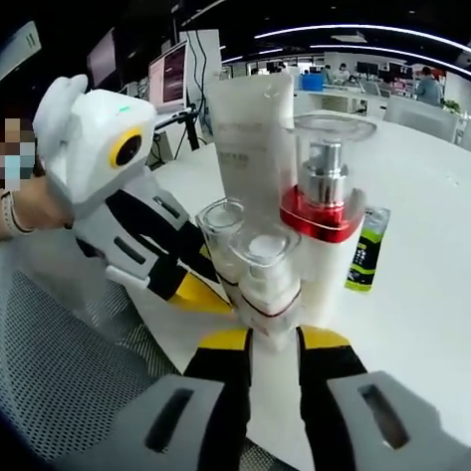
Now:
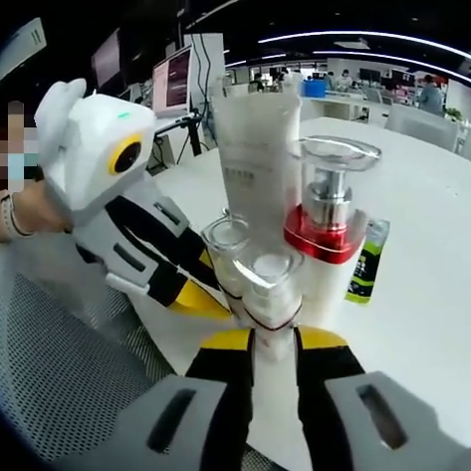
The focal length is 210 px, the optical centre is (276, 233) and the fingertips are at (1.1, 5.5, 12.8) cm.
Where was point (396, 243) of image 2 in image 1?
[395, 234]
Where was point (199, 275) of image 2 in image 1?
[199, 268]
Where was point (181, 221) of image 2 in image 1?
[181, 215]
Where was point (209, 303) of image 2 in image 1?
[209, 296]
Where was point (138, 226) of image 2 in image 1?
[139, 220]
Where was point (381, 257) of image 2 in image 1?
[382, 245]
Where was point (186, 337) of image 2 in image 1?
[187, 334]
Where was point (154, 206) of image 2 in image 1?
[154, 200]
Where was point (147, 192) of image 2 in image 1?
[147, 186]
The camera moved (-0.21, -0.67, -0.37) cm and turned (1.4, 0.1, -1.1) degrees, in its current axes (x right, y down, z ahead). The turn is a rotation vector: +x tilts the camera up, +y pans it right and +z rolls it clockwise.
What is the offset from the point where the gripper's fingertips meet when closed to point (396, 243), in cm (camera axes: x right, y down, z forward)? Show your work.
Match in image 1: (395, 234)
Lens distortion: too large to triangulate
Depth by eye ≈ 26.0 cm
Right of the camera ≈ 17.0 cm
Down from the camera ≈ 1.3 cm
Offset = (right, down, depth) - fingertips = (17.0, 1.3, 26.0) - (1.1, 5.5, 12.8) = (15.9, -4.2, 13.2) cm
Between the fingers? no
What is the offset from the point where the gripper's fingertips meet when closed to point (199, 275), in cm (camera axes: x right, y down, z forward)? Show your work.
Match in image 1: (199, 268)
Lens distortion: small
Corrected for the turn = (199, 268) rotated by (-1.4, -0.1, 1.1) degrees = (198, 272)
Disparity in y = 272 - 275 = -3 px, too small to triangulate
Depth by eye ≈ 16.1 cm
Right of the camera ≈ -6.2 cm
Down from the camera ≈ 3.4 cm
Offset = (right, down, depth) - fingertips = (-6.2, 3.4, 16.1) - (1.1, 5.5, 12.8) = (-7.3, -2.1, 3.3) cm
Between the fingers? no
